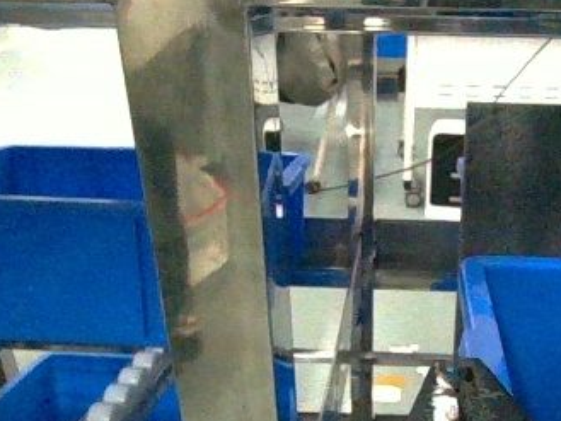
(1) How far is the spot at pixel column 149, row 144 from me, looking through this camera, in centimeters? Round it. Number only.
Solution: 22
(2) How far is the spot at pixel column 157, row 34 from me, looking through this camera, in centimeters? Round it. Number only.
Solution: 19
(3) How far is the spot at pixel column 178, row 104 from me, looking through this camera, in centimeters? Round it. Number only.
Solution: 20
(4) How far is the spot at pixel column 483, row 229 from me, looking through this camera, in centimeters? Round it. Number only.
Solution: 49
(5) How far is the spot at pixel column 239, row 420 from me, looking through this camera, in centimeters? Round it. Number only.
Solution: 25
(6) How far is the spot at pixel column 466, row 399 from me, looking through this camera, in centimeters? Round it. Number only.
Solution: 8
